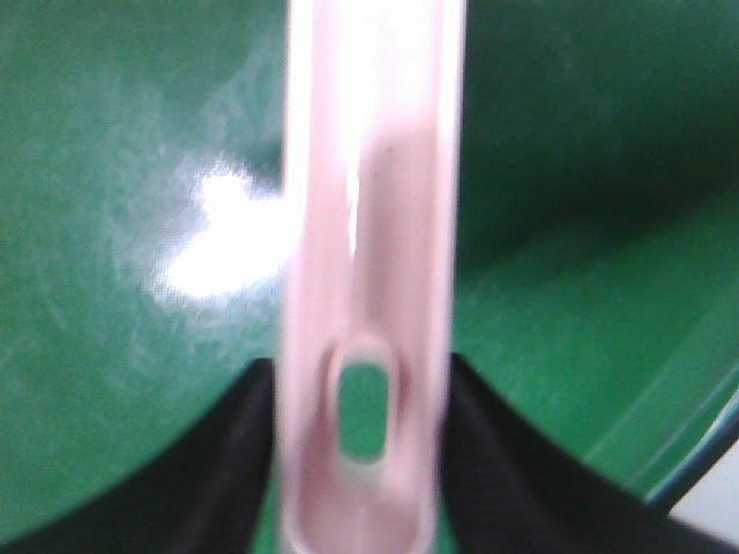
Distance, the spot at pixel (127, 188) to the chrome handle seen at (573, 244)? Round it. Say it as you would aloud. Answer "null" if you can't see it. null
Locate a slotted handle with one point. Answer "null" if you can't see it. (370, 287)
